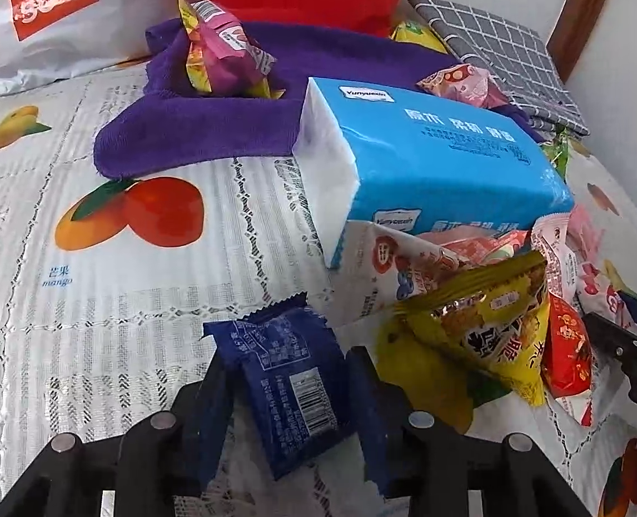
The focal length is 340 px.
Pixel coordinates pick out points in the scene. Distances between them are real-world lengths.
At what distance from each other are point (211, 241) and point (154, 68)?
6.26 inches

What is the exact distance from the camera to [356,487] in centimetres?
10.0

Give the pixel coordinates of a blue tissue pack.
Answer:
(430,161)

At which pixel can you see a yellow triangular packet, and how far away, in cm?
(491, 322), 11.7 cm

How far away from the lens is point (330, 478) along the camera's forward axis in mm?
101

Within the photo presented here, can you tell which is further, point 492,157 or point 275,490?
point 492,157

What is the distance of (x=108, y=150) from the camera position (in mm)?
155

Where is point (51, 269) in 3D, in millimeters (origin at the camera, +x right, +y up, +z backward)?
(-126, -4, -126)

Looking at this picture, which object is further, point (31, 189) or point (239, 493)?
point (31, 189)

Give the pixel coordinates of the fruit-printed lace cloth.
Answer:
(19,284)

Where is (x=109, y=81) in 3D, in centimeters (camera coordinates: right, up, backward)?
(-18.6, 16.5, -23.8)

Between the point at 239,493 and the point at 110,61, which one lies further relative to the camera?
the point at 110,61

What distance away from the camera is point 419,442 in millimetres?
66

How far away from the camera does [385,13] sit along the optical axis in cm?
32.7

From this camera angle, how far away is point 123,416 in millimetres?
100

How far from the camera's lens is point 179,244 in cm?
15.1

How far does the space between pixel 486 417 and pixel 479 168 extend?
0.111 meters

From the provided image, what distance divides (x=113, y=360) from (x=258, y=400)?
6.6 cm

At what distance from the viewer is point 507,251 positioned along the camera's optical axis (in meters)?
0.151

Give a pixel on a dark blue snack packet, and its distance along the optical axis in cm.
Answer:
(291, 384), 9.6 cm

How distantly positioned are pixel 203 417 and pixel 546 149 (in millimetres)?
283

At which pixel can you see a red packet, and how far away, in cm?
(569, 356), 11.8 cm
